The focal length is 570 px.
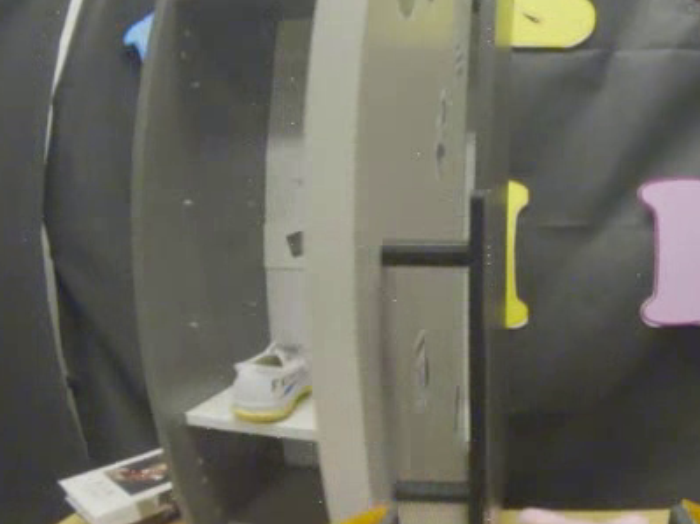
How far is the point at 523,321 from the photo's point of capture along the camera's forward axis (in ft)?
3.37

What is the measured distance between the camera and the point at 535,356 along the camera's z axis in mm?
1022

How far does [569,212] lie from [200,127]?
2.213ft

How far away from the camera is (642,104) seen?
0.93m

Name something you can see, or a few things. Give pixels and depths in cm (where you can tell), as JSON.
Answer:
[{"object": "dark bar handle", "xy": [478, 358]}, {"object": "grey shoe cabinet", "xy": [211, 183], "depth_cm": 77.8}, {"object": "white shoe", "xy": [272, 381], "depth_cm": 66.6}]

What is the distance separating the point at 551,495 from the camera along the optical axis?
1025 mm

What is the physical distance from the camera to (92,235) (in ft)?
4.13

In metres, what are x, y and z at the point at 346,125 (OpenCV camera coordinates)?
(-0.003, -0.045, 0.159)

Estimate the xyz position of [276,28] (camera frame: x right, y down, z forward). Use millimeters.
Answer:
(-155, -453, 896)

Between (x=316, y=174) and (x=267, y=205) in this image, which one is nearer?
(x=316, y=174)

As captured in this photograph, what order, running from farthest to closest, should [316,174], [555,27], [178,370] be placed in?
[555,27], [178,370], [316,174]

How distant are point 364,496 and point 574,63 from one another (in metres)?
1.05

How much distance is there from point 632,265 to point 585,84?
0.42 metres

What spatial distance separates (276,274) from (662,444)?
32.90 inches

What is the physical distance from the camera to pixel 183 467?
0.68m

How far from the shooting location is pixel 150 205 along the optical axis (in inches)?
25.80

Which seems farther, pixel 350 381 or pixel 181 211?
pixel 181 211

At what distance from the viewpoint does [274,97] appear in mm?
898
